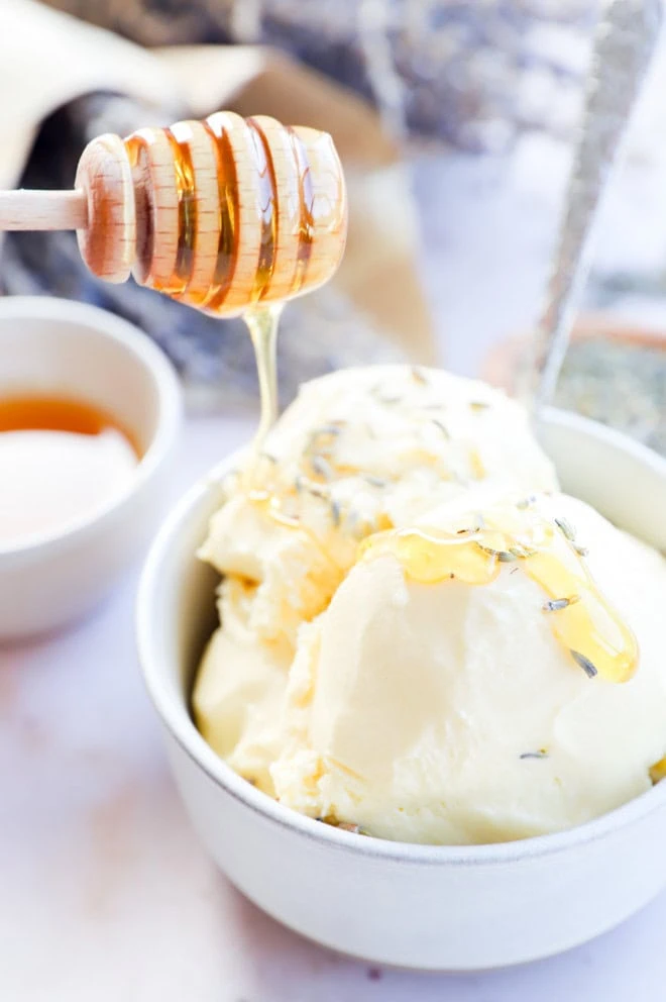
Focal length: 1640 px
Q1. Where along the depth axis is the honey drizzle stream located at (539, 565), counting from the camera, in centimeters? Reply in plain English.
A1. The distance between the lens and the honey drizzle stream located at (539, 565) is 26.4 cm.

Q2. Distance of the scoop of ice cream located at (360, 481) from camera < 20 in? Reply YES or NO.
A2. YES

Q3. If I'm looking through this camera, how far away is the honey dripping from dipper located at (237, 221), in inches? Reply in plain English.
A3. Along the camera's viewing axis, the honey dripping from dipper located at (237, 221) is 10.1 in out.

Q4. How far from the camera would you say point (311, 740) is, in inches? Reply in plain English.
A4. From where the picture was taken, point (311, 740) is about 10.8 in away.

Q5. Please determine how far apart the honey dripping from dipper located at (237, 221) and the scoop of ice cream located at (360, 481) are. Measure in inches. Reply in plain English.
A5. Measured in 3D, the distance from the honey dripping from dipper located at (237, 221) to the scoop of ice cream located at (360, 481) is 2.5 in.

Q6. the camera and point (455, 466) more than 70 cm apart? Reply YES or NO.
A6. NO

